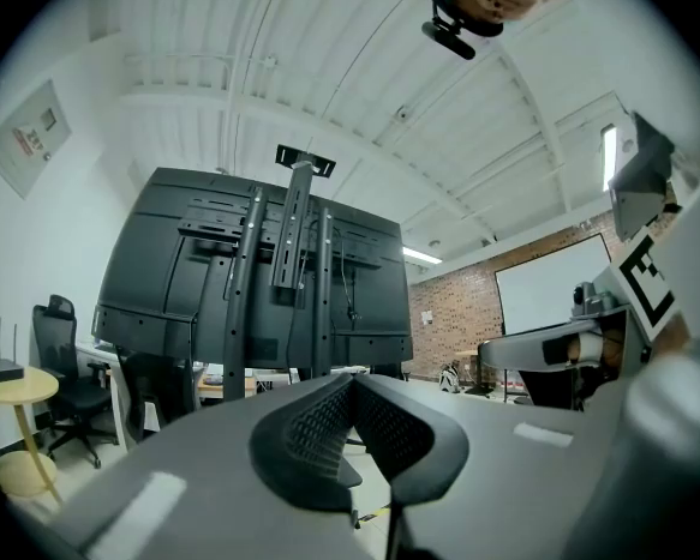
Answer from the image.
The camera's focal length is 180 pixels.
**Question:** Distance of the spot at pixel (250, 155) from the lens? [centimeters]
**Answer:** 162.5 centimeters

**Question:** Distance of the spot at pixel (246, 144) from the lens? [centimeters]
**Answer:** 149.1 centimeters

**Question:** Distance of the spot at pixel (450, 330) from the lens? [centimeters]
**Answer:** 341.1 centimeters

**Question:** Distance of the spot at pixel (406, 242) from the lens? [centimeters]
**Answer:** 340.8 centimeters

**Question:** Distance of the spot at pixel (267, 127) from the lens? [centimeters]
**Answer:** 135.6 centimeters

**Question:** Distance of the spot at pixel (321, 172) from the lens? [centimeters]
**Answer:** 76.0 centimeters

